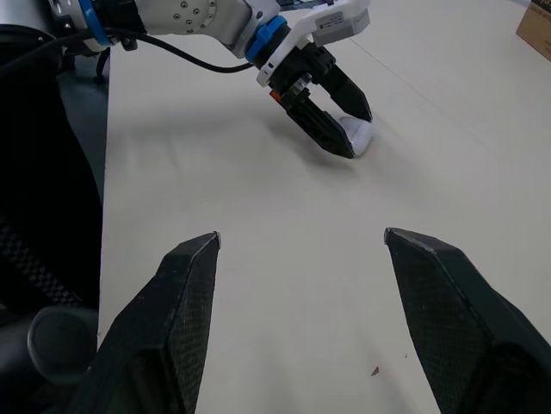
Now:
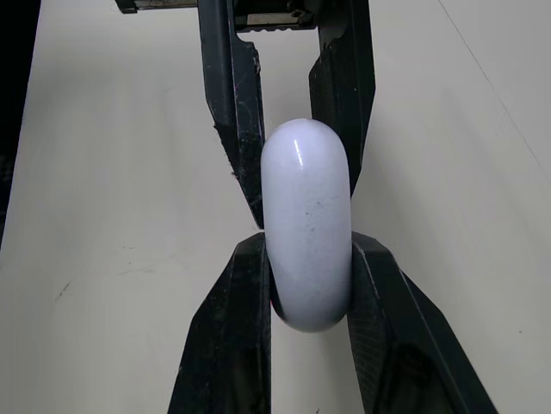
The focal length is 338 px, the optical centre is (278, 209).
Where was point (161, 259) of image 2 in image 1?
[237, 259]
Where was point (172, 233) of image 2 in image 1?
[242, 240]
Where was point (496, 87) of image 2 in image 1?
[464, 124]
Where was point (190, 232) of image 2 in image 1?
[257, 238]
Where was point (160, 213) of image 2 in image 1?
[229, 228]
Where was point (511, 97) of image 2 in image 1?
[477, 129]
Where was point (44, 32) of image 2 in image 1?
[113, 122]
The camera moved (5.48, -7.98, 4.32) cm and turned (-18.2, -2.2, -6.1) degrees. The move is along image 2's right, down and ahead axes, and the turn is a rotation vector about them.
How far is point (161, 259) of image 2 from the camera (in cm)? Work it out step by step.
In image 1: (237, 259)
Lens distortion: small
Corrected for the turn = (237, 259) rotated by (18.2, 2.2, 6.1) degrees = (251, 147)
Parallax in y = 147 − 259 = -112 px
Pixels from centre = 147 − 209 = -62 px
Depth = (focal length × move down − pixels from centre × move ahead) / parallax = (338 × (-7.98) − (-62) × 4.32) / (-112) = (-2697.24 − (-267.84)) / (-112) = -2429.4 / (-112) = 21.7 cm
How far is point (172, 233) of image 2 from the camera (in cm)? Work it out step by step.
In image 1: (242, 240)
Lens distortion: small
Corrected for the turn = (242, 240) rotated by (18.2, 2.2, 6.1) degrees = (257, 128)
Parallax in y = 128 − 233 = -105 px
Pixels from centre = 128 − 209 = -81 px
Depth = (focal length × move down − pixels from centre × move ahead) / parallax = (338 × (-7.98) − (-81) × 4.32) / (-105) = (-2697.24 − (-349.92)) / (-105) = -2347.32 / (-105) = 22.4 cm
